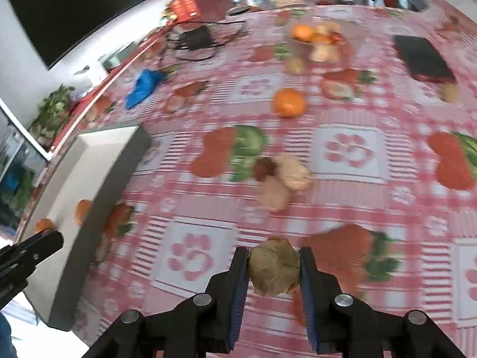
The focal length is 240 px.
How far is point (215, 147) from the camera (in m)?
0.267
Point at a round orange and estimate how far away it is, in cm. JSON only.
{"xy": [289, 101], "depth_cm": 24.7}
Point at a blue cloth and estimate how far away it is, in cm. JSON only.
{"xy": [148, 80], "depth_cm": 39.8}
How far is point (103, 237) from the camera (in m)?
0.231
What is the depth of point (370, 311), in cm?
6.7
